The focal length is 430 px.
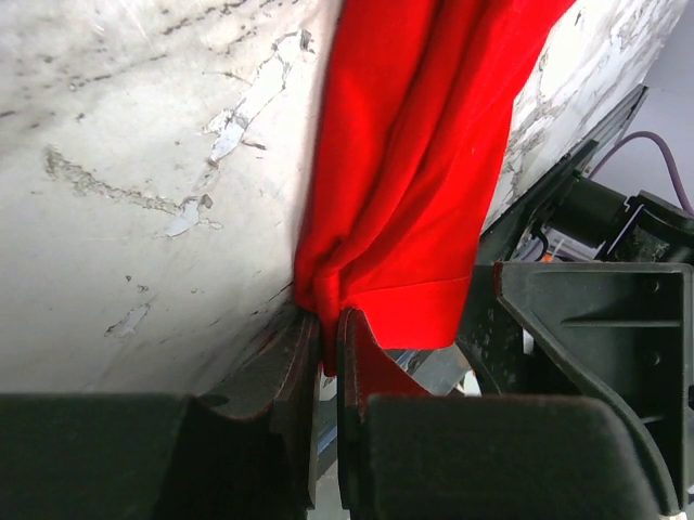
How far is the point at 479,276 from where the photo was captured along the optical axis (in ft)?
0.70

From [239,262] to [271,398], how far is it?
0.04 meters

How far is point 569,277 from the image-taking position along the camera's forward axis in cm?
17.1

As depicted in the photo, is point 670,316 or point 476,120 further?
point 670,316

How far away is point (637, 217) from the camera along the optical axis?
0.40 m

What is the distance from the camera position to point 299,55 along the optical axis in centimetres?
8.5

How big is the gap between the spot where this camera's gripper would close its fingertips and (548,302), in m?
0.09

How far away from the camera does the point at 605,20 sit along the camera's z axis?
252 millimetres

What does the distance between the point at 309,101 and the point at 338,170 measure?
0.068 feet

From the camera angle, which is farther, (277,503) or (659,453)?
(659,453)

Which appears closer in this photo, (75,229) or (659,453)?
(75,229)

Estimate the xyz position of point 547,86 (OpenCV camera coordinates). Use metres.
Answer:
(0.108, -0.099, 0.233)

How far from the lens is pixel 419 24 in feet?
0.32

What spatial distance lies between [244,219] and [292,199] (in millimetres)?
15

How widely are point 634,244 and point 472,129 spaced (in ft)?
1.12

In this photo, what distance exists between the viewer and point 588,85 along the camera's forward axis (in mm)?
316

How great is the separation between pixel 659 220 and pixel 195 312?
0.42 meters

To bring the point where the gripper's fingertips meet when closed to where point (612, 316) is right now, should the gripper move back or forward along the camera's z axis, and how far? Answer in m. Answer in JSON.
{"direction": "forward", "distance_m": 0.027}

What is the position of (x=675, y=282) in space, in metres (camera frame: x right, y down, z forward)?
(0.132, 0.007, 0.171)

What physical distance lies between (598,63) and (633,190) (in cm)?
47.4

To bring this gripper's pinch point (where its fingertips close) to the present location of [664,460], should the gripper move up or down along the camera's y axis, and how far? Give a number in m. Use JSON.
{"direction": "down", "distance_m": 0.060}

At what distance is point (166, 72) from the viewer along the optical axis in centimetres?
6.6

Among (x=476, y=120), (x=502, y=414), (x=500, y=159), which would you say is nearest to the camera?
(x=502, y=414)

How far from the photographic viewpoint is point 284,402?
7.0 centimetres

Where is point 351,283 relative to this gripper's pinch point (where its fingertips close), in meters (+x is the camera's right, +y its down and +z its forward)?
(0.007, -0.013, -0.011)

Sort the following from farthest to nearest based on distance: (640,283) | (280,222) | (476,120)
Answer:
(640,283) > (476,120) > (280,222)

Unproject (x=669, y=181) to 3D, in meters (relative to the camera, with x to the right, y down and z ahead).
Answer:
(0.488, -0.128, 0.643)
